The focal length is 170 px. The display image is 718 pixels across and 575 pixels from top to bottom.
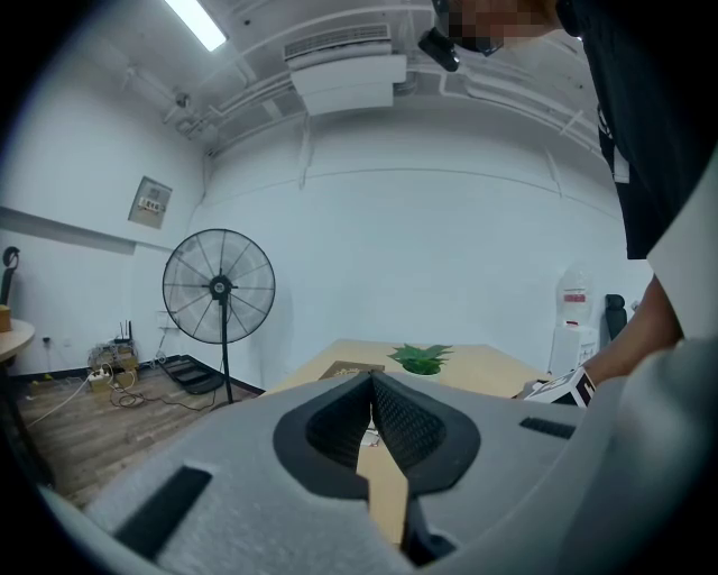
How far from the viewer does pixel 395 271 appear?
1231 millimetres

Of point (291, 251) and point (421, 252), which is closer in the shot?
point (421, 252)

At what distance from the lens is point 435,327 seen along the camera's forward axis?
1160 millimetres

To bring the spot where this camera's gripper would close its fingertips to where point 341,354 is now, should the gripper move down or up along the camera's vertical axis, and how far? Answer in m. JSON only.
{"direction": "down", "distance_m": 0.280}

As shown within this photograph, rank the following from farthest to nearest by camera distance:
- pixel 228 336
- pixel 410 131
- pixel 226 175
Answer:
pixel 226 175
pixel 410 131
pixel 228 336

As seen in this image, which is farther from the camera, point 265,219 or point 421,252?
point 265,219

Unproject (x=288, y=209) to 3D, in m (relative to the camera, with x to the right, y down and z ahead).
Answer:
(-0.680, -0.713, 1.415)

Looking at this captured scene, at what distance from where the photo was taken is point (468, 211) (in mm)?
1161

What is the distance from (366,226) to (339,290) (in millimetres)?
543

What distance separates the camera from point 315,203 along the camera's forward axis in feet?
4.506

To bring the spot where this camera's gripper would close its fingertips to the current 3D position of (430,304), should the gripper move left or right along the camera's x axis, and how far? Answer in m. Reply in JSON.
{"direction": "right", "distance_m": 0.482}

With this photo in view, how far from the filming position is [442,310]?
3.801 ft

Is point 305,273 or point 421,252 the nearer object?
point 421,252

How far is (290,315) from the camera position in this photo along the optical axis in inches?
53.20

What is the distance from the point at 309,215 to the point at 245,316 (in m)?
0.969

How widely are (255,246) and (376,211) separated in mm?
945

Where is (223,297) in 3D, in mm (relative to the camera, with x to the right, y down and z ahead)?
(-953, 72, 975)

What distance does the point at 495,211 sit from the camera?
112.1 centimetres

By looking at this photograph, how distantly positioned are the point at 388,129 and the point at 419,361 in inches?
77.76

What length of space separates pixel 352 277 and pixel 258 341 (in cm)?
107.1

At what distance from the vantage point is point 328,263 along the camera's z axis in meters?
1.319

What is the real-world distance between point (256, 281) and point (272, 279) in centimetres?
11.6

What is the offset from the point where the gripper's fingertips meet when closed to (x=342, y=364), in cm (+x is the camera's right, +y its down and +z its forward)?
(-6.9, 18.6, 38.2)

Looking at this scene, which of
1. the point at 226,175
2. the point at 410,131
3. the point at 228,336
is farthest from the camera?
the point at 226,175

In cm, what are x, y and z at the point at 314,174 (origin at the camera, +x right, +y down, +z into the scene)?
(-45.2, -105.8, 140.0)

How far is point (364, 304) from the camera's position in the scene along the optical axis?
1255 millimetres

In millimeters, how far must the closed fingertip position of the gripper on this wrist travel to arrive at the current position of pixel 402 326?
1151
